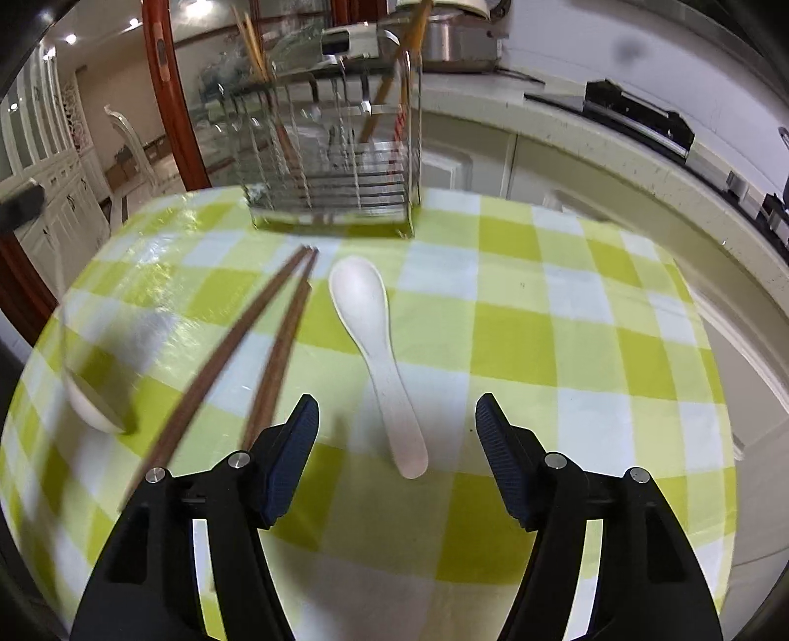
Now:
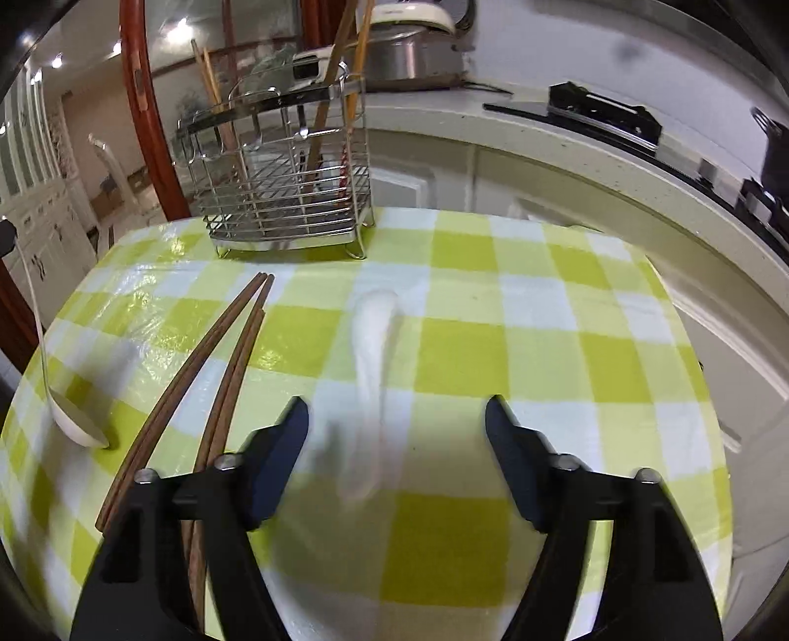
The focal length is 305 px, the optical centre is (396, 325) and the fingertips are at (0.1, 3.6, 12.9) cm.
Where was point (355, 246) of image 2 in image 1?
[405, 224]
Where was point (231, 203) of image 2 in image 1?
[269, 174]
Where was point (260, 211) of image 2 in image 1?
[306, 182]
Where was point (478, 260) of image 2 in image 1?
[522, 248]
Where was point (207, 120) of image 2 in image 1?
[254, 86]
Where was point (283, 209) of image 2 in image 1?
[333, 182]
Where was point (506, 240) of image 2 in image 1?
[548, 231]
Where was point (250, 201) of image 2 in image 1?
[298, 171]
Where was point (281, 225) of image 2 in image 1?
[328, 198]
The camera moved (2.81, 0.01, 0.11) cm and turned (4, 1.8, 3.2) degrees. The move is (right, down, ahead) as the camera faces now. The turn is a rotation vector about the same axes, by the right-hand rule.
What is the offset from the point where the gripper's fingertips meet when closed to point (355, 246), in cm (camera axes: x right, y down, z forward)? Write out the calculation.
In image 1: (405, 224)
Lens distortion: small
Without the rotation = (405, 224) rotated by (-4, -1.8, -3.2) degrees = (390, 247)
Disparity in x = 390 - 355 = 35 px
Pixels from centre = 390 - 396 = -6 px
Depth = (focal length × move right - pixels from centre × move ahead) / disparity = (305 × 2.81 - (-6) × 0.11) / 35 = (857.05 - (-0.66)) / 35 = 857.71 / 35 = 24.5 cm
Right of the camera ≈ -3.4 cm
Down from the camera ≈ -6.6 cm
From the fingertips = (right, down, depth) - fingertips = (-3.4, -6.6, 24.5) - (0.1, 3.6, 12.9) = (-3.5, -10.2, 11.6) cm
Between the fingers? no
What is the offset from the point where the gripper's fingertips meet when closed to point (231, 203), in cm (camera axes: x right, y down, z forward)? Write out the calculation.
In image 1: (269, 174)
Lens distortion: too large to triangulate
Depth ≈ 21.9 cm
Right of the camera ≈ -14.3 cm
Down from the camera ≈ -10.5 cm
From the fingertips = (right, down, depth) - fingertips = (-14.3, -10.5, 21.9) - (0.1, 3.6, 12.9) = (-14.4, -14.1, 9.0) cm
Between the fingers? no
